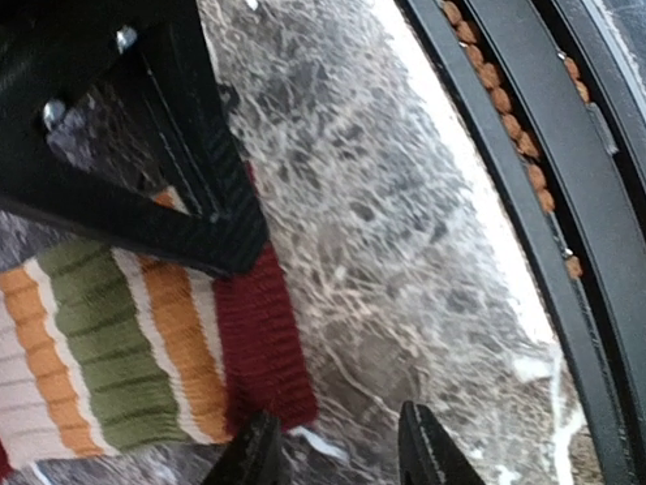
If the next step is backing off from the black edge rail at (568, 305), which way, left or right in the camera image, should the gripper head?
left

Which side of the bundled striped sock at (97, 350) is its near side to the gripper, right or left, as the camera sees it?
right

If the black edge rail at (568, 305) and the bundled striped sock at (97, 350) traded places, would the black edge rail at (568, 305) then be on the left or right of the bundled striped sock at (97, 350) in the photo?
left

